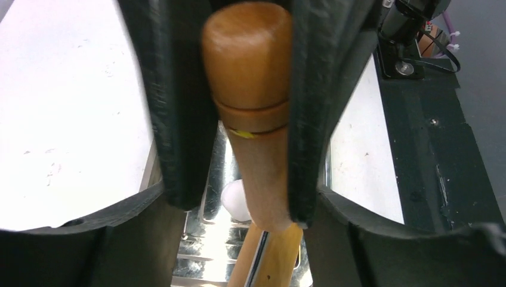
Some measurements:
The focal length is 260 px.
Q1. In a straight line, how far is the wooden handle at pixel x=246, y=33 from the fingertips? Round it.
A1. Something like 0.10 m.

